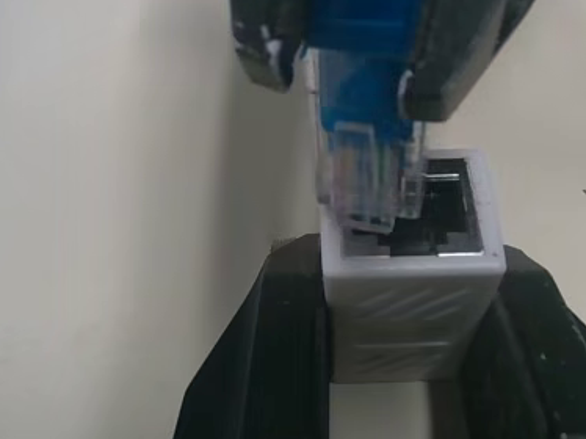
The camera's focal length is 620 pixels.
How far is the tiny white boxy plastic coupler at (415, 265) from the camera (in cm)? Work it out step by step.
Actual size: about 2.1 cm
Edge pixels: (324, 275), (505, 257)
Apparent size = sqrt((505 - 324)^2 + (275 - 257)^2) = 182 px
Depth = focal length * actual size / apparent size = 620 * 2.1 / 182 = 7.2 cm
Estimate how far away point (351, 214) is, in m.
0.07
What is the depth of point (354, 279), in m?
0.07
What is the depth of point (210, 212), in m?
0.12
